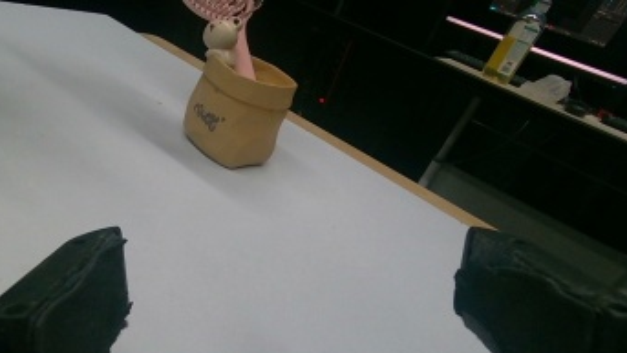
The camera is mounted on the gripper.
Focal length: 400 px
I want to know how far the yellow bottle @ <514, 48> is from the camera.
about 110 cm

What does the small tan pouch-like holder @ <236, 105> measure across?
about 8 cm

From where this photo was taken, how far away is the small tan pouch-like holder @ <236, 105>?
about 30 cm

